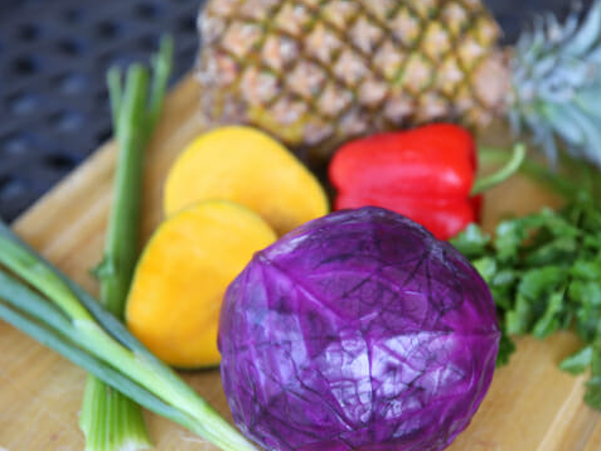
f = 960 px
Query: Is the bell pepper stem at pixel (502, 171) located more distant from the camera compared to the purple cabbage?
Result: Yes.
Query: What's the depth of the red bell pepper in this frame (cm)?
Result: 58.3 cm.
Query: What's the z-distance of the yellow mango half at pixel (192, 279) from the camera (cm)?
Result: 52.1 cm.
